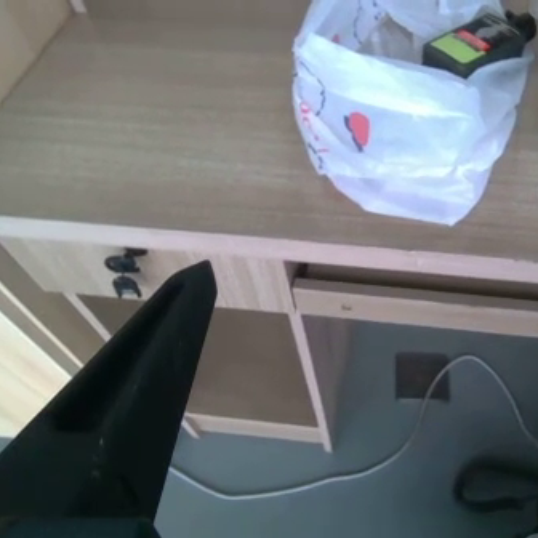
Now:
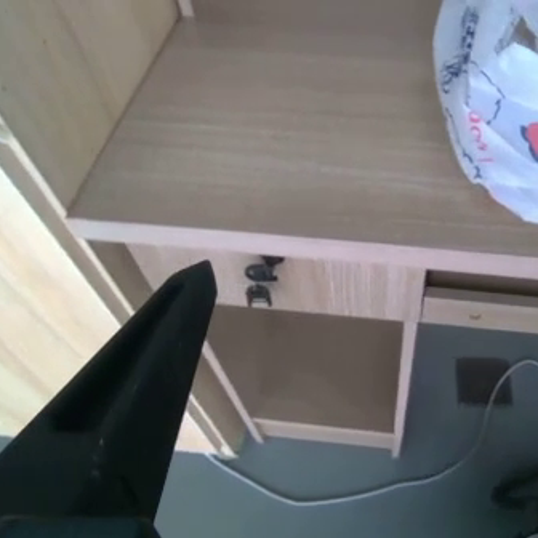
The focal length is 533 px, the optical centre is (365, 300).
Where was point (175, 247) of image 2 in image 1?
[40, 239]
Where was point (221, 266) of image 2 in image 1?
[88, 258]
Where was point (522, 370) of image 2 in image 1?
[461, 366]
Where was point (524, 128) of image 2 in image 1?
[346, 118]
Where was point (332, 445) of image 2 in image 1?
[266, 440]
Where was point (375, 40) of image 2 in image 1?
[262, 36]
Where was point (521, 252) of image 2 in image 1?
[360, 241]
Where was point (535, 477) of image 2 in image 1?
[466, 472]
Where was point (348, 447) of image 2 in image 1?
[282, 442]
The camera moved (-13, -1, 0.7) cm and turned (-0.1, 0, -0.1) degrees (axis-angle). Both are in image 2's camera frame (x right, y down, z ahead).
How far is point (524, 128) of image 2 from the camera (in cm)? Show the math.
Same point in image 1: (346, 118)
Lens distortion: small
With the camera's turn undone = (346, 118) rotated by (0.1, 0, 0.1) degrees = (346, 117)
Shift in x = 346 - 524 = -178 px
Pixels from centre = 346 - 365 = -19 px
Depth = (focal length * move right - pixels from centre * move ahead) / shift = (533 * (-13) - (-19) * 0.7) / (-178) = (-6929 - (-13.3)) / (-178) = -6915.7 / (-178) = 38.9 cm
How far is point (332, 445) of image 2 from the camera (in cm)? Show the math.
Same point in image 1: (266, 440)
Lens distortion: small
With the camera's turn undone = (266, 440) rotated by (0.1, 0, 0.1) degrees = (266, 439)
Shift in x = 266 - 332 = -66 px
Pixels from centre = 266 - 365 = -99 px
Depth = (focal length * move right - pixels from centre * move ahead) / shift = (533 * (-13) - (-99) * 0.7) / (-66) = (-6929 - (-69.3)) / (-66) = -6859.7 / (-66) = 103.9 cm
